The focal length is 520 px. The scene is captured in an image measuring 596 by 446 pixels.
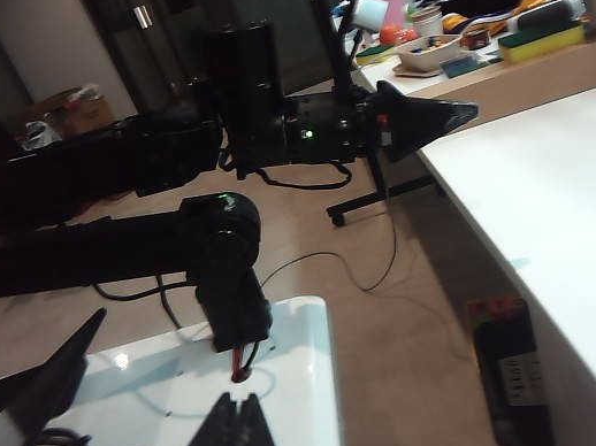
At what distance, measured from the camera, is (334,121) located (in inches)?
16.22

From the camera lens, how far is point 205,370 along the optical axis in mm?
514

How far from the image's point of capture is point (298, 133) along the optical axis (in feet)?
1.361

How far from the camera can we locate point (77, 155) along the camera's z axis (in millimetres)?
409

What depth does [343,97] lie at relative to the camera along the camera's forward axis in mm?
416

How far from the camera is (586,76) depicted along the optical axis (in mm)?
658

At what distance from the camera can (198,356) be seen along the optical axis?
53.8 centimetres

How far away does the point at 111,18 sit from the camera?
4613mm
